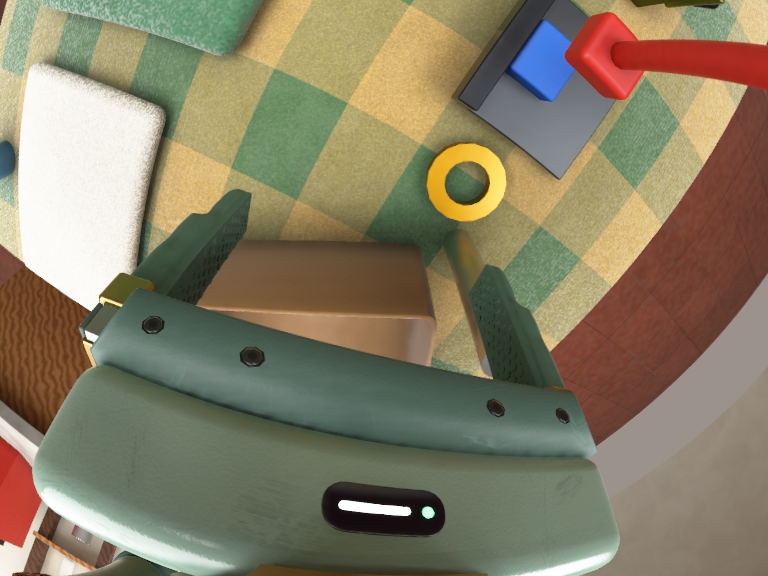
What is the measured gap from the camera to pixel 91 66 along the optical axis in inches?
8.99

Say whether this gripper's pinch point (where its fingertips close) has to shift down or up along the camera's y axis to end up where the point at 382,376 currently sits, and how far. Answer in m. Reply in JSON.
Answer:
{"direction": "down", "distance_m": 0.036}

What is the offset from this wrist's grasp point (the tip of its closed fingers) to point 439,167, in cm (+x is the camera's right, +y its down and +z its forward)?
(6.0, -9.4, 15.2)

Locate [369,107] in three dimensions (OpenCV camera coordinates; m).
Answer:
(-0.013, -0.168, 0.285)

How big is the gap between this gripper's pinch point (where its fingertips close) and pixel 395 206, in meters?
0.200

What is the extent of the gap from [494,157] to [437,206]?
0.075 m

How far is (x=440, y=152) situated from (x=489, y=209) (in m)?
0.076

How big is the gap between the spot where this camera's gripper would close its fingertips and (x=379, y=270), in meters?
0.155

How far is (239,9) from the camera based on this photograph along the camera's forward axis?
20.2cm

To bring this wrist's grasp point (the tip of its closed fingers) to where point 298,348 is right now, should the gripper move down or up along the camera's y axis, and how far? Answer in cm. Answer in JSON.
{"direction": "down", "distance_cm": 3.1}

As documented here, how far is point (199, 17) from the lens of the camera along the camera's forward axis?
199 millimetres

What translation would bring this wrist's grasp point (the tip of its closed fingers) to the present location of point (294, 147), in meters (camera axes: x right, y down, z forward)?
(-0.080, -0.118, 0.154)

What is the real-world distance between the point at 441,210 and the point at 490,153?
75 millimetres

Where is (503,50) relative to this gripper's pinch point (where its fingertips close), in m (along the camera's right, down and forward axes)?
(0.102, -0.169, 0.060)

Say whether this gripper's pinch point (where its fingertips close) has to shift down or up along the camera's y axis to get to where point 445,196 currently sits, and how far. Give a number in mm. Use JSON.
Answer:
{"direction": "up", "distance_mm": 70}

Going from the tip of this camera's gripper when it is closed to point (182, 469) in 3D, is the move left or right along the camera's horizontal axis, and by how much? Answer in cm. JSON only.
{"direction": "left", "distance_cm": 2.0}

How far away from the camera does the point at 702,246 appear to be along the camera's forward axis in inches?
46.39

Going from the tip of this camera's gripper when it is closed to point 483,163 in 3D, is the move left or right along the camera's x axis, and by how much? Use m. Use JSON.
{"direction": "right", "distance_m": 0.102}

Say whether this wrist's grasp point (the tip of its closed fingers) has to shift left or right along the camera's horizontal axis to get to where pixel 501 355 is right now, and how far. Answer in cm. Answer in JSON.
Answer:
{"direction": "right", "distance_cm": 5.2}

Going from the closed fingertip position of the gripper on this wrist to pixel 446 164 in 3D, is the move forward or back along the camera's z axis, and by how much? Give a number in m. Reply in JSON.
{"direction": "forward", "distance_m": 0.150}
